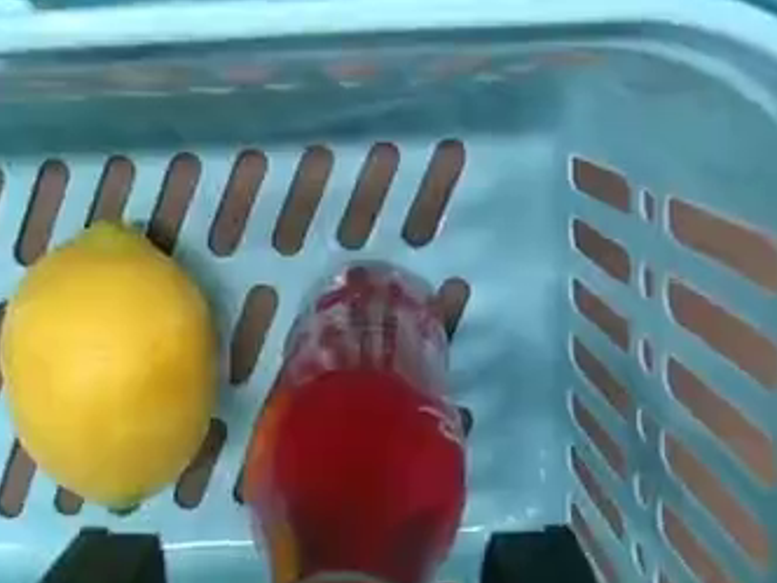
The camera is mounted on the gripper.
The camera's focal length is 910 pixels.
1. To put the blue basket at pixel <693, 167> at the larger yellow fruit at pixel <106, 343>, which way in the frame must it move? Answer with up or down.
down
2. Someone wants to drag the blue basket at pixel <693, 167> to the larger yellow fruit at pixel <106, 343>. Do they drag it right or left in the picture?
left
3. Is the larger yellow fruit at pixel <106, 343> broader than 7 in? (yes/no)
no
